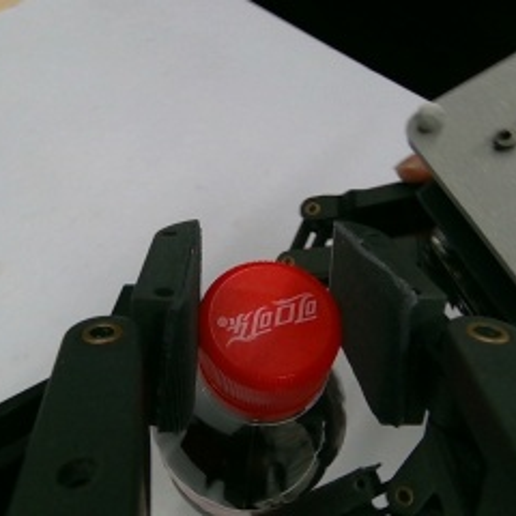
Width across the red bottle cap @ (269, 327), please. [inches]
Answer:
Maybe 1.1 in.
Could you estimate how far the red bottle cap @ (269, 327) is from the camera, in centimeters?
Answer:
Around 9.7 cm.
